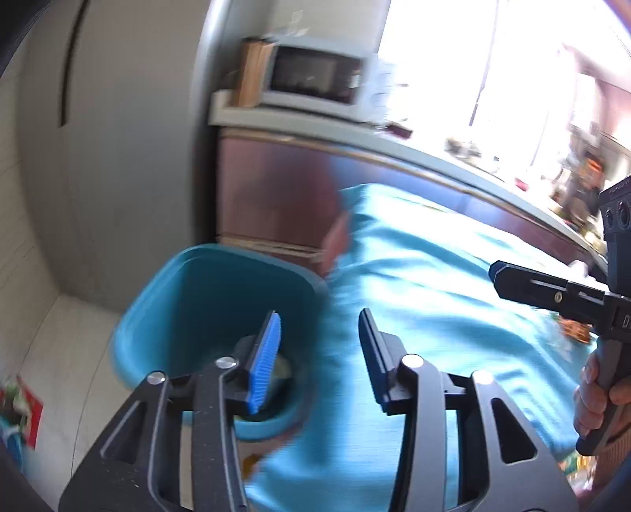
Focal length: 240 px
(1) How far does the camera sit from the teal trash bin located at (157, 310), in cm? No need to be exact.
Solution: 23 cm
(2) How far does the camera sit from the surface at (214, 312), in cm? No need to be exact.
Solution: 30 cm
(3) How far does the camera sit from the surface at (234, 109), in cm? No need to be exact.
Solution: 47 cm
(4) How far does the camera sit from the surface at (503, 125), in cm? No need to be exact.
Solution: 106 cm
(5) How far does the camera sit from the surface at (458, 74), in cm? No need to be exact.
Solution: 90 cm
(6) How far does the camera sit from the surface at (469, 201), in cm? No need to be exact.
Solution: 64 cm
